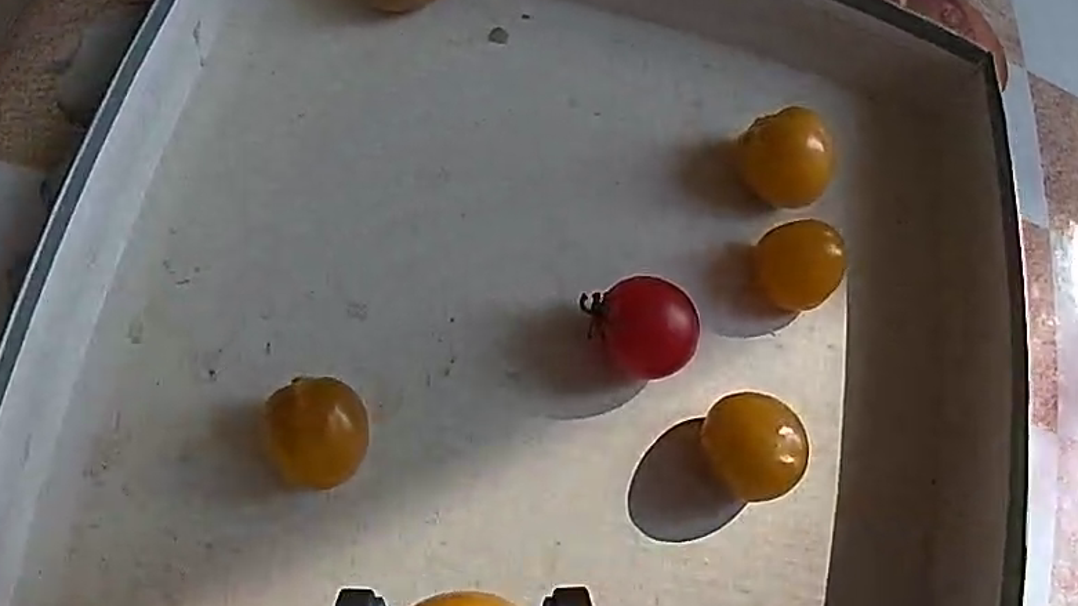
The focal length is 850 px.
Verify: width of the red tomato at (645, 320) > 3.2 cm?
no
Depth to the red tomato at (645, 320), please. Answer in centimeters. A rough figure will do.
Maybe 17 cm.
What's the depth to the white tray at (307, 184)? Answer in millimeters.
The depth is 194 mm.
